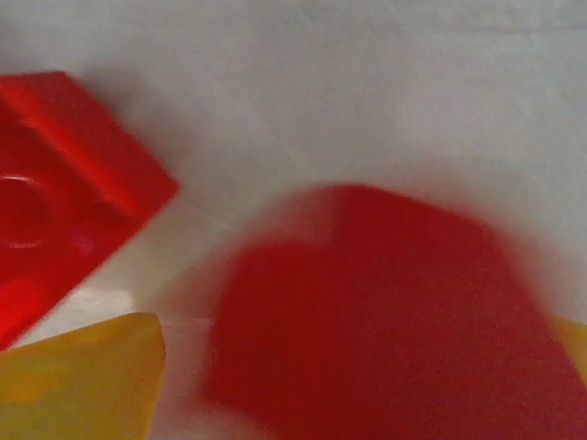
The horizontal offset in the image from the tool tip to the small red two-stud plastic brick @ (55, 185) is 1.7 in left.
